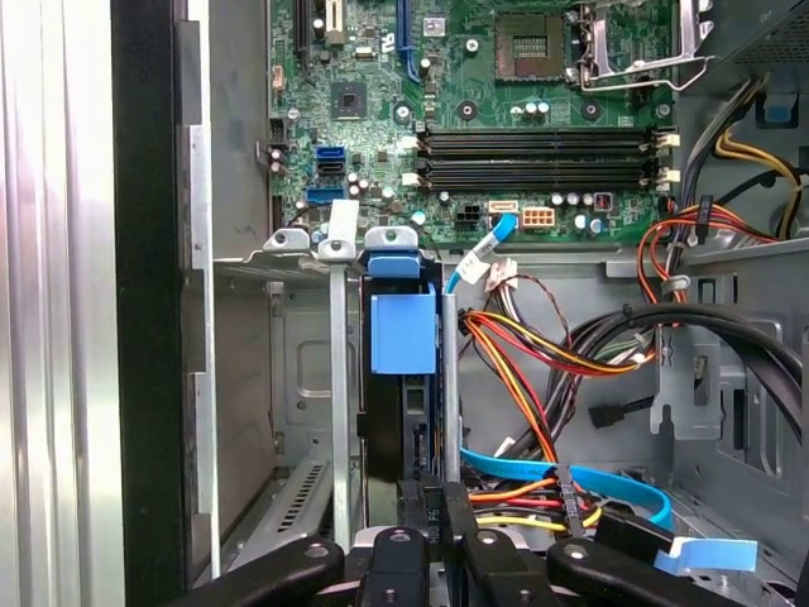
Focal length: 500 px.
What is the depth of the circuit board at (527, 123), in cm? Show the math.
Physical size ≈ 24.0 cm
Endpoints: (274, 123), (671, 123)
Apparent size = 671 − 274 = 397 px
Distance from the camera = focal length × physical size ÷ apparent size = 500 × 24.0 ÷ 397 = 30.2 cm
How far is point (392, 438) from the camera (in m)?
0.17
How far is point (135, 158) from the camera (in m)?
0.15
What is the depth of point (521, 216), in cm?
29.6
